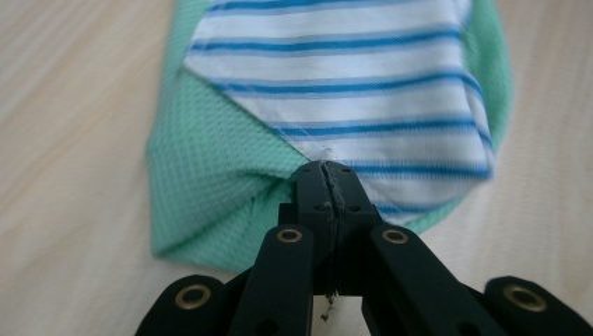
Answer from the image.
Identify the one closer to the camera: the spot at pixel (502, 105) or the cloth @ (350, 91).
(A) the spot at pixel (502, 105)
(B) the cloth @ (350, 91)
B
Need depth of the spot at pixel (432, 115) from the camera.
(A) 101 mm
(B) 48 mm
A
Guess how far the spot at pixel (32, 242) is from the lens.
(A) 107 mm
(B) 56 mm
A
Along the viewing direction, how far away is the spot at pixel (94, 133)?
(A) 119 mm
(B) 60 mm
A
